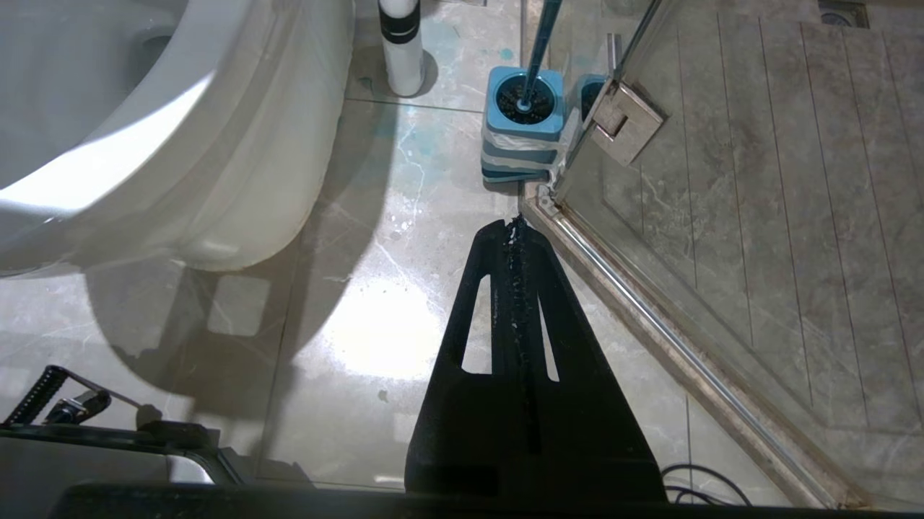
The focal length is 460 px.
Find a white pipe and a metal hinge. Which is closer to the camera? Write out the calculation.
White pipe: pixel (401, 42), depth ~ 67.7 cm
Metal hinge: pixel (624, 119), depth ~ 45.5 cm
Compare the depths: 45.5 < 67.7
Closer: metal hinge
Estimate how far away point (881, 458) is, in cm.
52.5
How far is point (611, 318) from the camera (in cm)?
70.8
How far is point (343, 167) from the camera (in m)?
0.760
